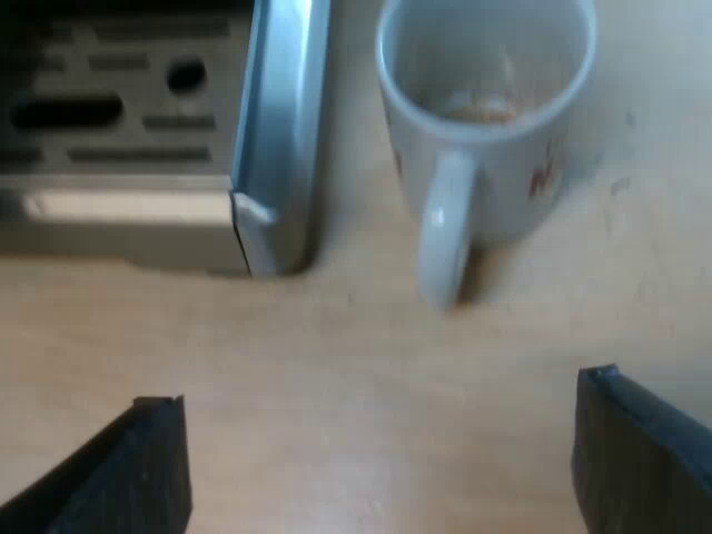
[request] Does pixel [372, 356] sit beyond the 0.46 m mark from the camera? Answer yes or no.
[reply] no
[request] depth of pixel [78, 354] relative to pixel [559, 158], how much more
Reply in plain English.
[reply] About 0.057 m.
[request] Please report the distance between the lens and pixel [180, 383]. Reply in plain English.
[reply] 0.330 m.
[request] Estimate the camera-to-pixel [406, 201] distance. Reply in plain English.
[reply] About 0.338 m from the camera.
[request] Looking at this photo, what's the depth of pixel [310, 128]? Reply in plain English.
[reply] The depth is 0.330 m.
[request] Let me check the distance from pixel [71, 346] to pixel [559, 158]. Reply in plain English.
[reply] Somewhere around 0.250 m.
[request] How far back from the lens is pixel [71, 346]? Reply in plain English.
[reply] Maybe 0.343 m.
